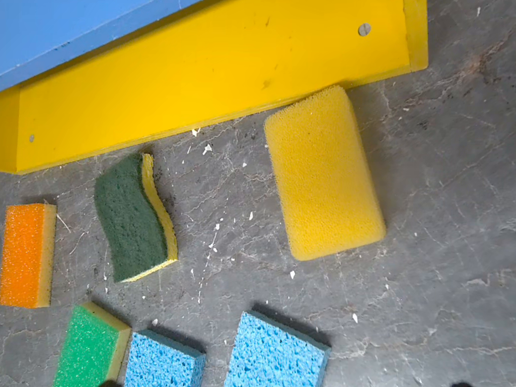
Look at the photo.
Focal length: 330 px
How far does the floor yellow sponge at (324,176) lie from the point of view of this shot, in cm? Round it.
The depth is 25 centimetres.
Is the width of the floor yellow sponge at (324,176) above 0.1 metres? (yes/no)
no
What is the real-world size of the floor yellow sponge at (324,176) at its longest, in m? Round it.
It's about 0.11 metres long.
